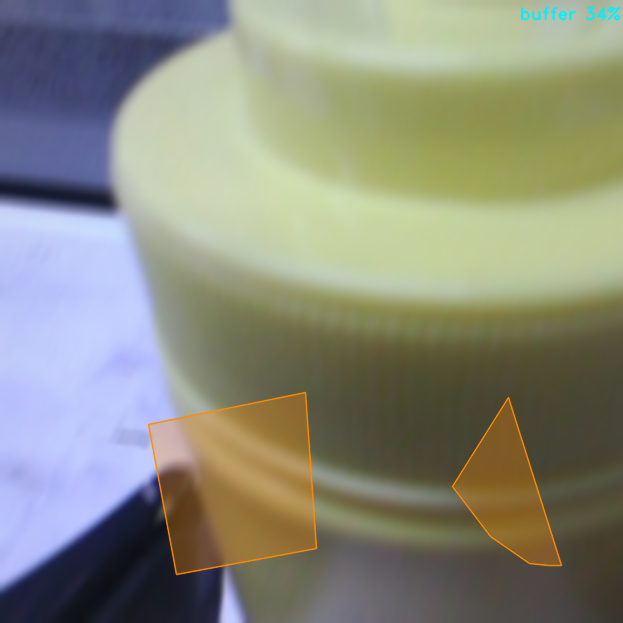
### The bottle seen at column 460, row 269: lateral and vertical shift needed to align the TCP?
0 inches to the right; 2 inches up.

